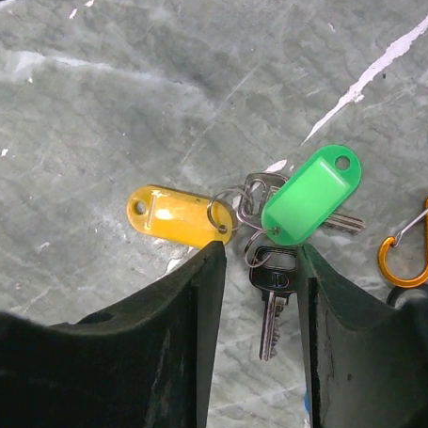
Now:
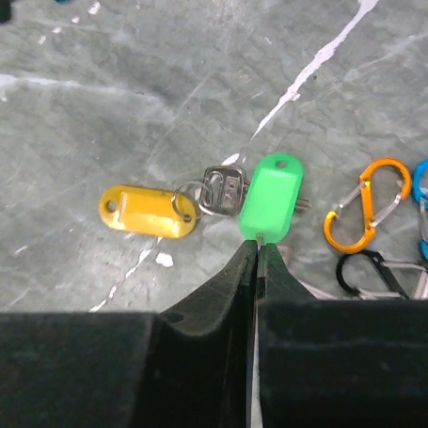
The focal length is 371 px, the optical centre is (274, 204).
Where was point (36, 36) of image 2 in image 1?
[66, 9]
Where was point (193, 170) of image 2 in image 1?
[232, 175]
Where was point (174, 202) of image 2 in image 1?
[209, 210]
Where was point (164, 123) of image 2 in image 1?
[203, 119]
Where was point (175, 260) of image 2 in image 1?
hidden
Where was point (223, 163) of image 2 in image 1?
[267, 169]
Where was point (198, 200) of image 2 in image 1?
[236, 210]
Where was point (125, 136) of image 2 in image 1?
[159, 131]
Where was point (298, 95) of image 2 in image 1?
[362, 96]
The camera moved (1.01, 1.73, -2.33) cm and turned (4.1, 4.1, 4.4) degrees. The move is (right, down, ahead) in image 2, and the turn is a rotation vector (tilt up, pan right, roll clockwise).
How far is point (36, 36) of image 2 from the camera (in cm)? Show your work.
In image 1: (66, 9)
Lens distortion: small
Without the rotation = (66, 9) rotated by (-4.1, -4.1, -4.4) degrees = (24, 51)
Shift in y = 51 - 36 = 15 px
Pixels from centre = 51 - 204 = -153 px
Depth = (focal length × move down - pixels from centre × move ahead) / shift = (371 × 1.73 - (-153) × (-2.33)) / 15 = (641.83 - 356.49) / 15 = 285.34 / 15 = 19.0 cm
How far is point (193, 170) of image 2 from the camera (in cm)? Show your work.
In image 1: (232, 175)
Lens distortion: small
Without the rotation = (232, 175) rotated by (-4.1, -4.1, -4.4) degrees = (204, 206)
Shift in y = 206 - 170 = 36 px
Pixels from centre = 206 - 204 = 2 px
Depth = (focal length × move down - pixels from centre × move ahead) / shift = (371 × 1.73 - 2 × (-2.33)) / 36 = (641.83 - (-4.66)) / 36 = 646.49 / 36 = 18.0 cm
